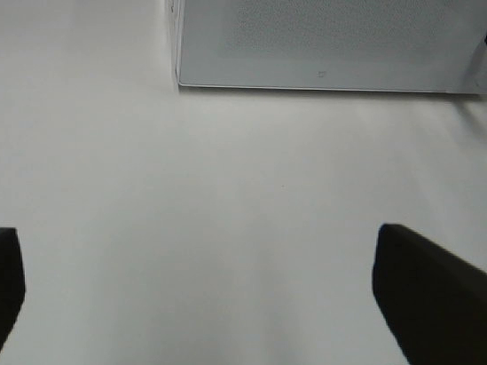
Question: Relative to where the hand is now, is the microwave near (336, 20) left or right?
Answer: right

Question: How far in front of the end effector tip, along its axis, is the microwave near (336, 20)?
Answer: 0.370 metres

